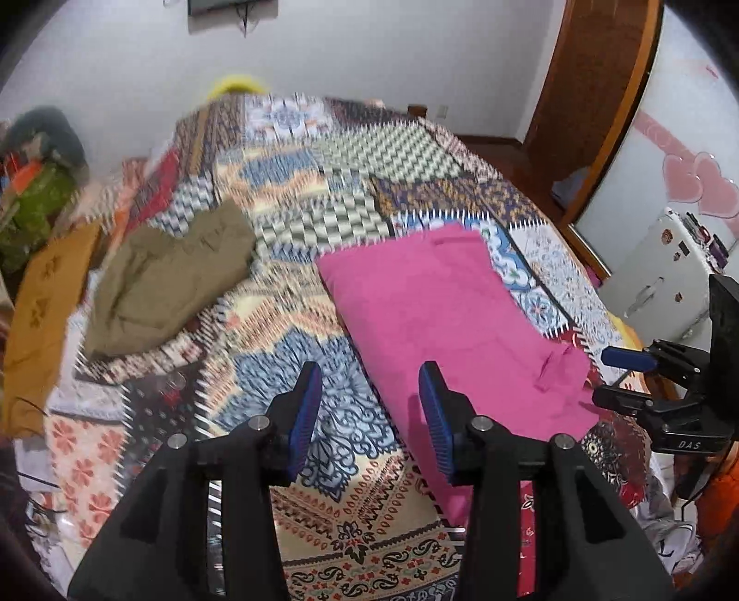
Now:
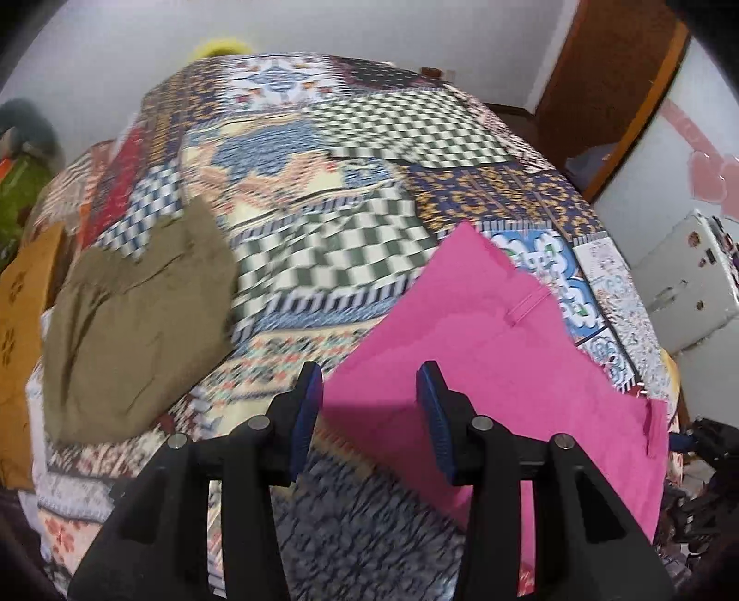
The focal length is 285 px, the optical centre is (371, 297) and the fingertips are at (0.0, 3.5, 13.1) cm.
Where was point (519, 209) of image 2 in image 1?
[461, 204]
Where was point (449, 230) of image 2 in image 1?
[398, 216]
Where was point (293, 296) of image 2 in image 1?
[290, 246]
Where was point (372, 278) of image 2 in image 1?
[340, 241]
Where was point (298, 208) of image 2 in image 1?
[297, 204]
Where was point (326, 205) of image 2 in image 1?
[316, 202]
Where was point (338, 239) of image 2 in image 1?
[320, 220]
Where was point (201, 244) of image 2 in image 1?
[230, 226]
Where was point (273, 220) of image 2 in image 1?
[280, 211]
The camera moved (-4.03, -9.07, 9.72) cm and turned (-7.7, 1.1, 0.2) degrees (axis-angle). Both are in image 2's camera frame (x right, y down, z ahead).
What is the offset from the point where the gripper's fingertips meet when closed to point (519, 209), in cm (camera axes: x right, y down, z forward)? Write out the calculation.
Same point in image 1: (461, 204)
Lens distortion: too large to triangulate
Estimated depth ≈ 28.0 cm
Right of the camera ≈ 16.8 cm
Down from the camera ≈ -10.0 cm
From the fingertips = (right, down, depth) - fingertips = (16.8, -10.0, 28.0) - (0.0, 3.5, 13.1) = (16.8, -13.5, 14.9) cm
Would the fingertips close on that exact spot? no
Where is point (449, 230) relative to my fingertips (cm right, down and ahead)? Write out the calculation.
Same point in image 1: (398, 216)
Lens distortion: small
Corrected for the turn = (398, 216) rotated by (7.7, -1.1, -0.2) degrees = (393, 173)
Disparity in y = 173 - 230 = -57 px
Pixels from centre = 173 - 297 = -124 px
Depth = (focal length * move down - pixels from centre * move ahead) / disparity = (285 * (-9.07) - (-124) * 9.72) / (-57) = (-2584.95 - (-1205.28)) / (-57) = -1379.67 / (-57) = 24.2 cm
Right of the camera ≈ 7.0 cm
Down from the camera ≈ -5.9 cm
From the fingertips = (right, down, depth) - fingertips = (7.0, -5.9, 24.2) - (0.0, 3.5, 13.1) = (7.0, -9.4, 11.1) cm
Would the fingertips close on that exact spot? no
